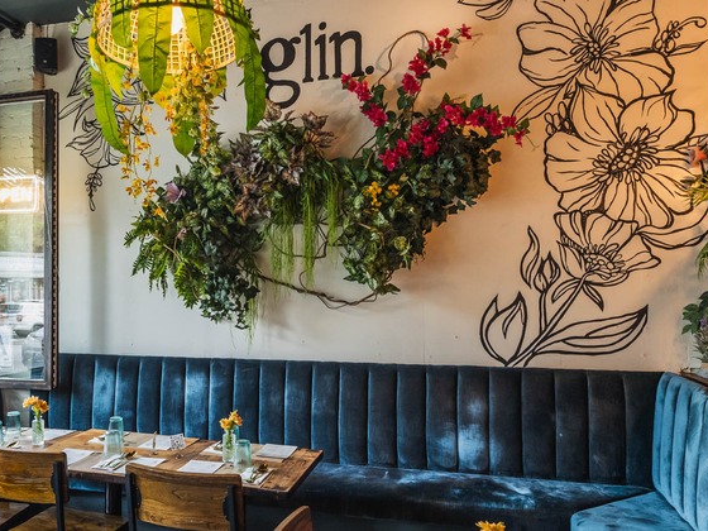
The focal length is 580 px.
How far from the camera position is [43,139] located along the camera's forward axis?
3.89m

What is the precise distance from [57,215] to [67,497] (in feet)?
7.61

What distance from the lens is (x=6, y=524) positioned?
2.47 m

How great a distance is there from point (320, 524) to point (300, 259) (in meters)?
1.55

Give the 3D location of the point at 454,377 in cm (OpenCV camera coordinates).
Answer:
(57, 64, 340)

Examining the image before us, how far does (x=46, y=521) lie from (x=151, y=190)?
2048 millimetres

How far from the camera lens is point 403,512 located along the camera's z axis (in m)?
2.92

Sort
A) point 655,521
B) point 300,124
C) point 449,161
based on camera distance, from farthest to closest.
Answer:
point 300,124 > point 449,161 > point 655,521

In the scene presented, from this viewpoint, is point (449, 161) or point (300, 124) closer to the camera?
point (449, 161)

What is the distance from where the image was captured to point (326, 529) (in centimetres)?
305

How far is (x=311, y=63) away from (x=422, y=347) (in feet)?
6.35

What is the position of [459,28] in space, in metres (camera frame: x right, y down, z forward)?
(0.63, -1.43, 3.59)

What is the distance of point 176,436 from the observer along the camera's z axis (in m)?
2.80

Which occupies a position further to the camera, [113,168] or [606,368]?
[113,168]

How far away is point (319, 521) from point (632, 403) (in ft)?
5.78

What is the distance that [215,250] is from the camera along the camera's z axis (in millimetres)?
3441

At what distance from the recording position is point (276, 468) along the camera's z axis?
8.18ft

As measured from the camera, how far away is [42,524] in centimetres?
242

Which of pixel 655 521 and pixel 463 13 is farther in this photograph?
pixel 463 13

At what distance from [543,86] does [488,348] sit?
1560 mm

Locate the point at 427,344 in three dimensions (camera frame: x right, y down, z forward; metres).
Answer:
(0.44, 0.48, 3.59)

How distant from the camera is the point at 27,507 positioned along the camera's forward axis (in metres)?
2.65

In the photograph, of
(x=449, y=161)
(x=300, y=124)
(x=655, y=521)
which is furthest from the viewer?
(x=300, y=124)
